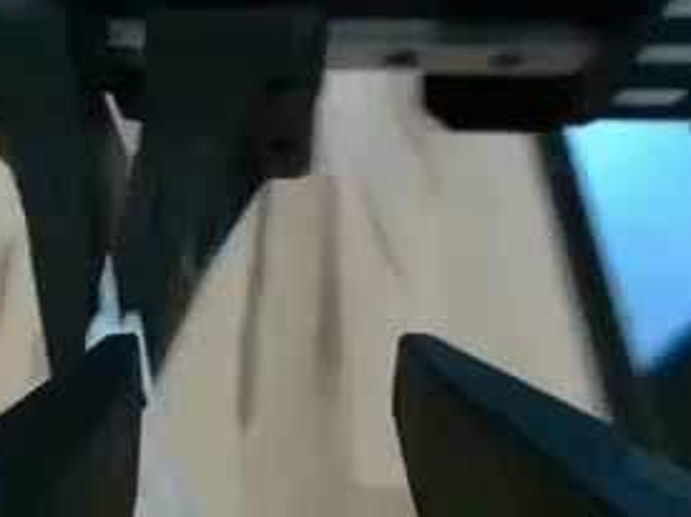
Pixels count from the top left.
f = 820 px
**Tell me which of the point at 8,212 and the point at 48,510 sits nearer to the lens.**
the point at 48,510

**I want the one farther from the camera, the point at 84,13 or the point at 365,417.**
the point at 365,417

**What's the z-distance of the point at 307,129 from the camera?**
16.4 cm

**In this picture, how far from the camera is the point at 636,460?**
7.6 cm

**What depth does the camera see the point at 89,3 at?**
15.4 cm

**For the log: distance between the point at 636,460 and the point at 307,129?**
10.3 cm

